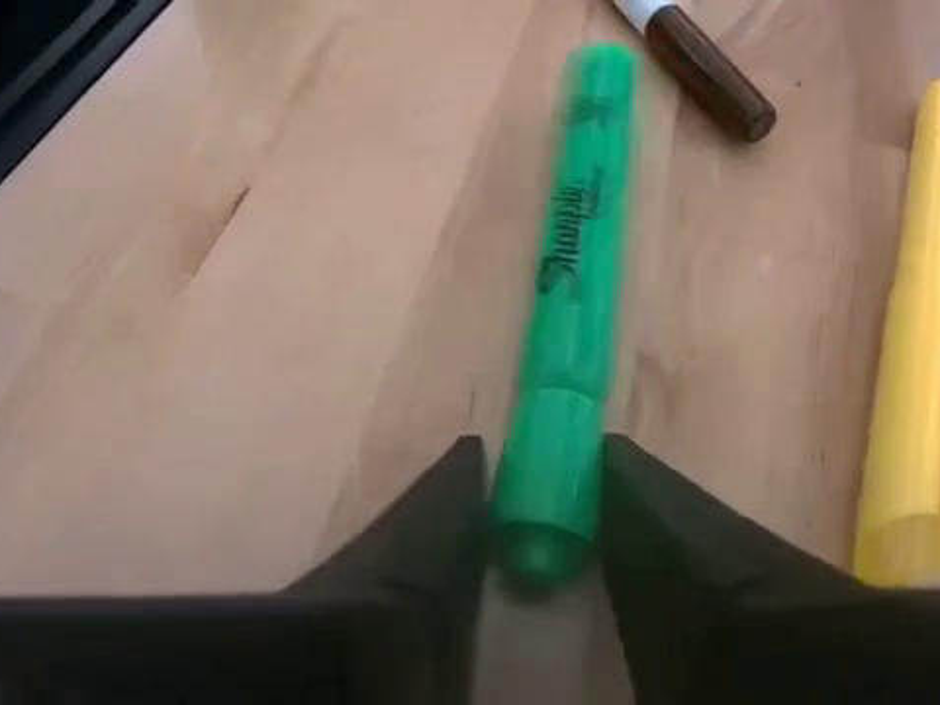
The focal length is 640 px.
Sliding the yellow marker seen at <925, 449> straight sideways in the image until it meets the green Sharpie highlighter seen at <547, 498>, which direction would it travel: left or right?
Left.
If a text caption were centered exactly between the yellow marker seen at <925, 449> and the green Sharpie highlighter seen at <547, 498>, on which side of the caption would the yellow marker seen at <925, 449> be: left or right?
Right.
